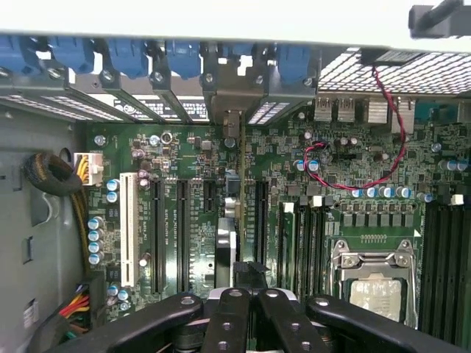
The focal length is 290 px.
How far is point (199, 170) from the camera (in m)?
0.228
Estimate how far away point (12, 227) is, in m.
0.155
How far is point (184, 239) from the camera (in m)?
0.230
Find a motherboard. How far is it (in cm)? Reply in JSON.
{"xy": [347, 244], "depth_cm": 23.8}
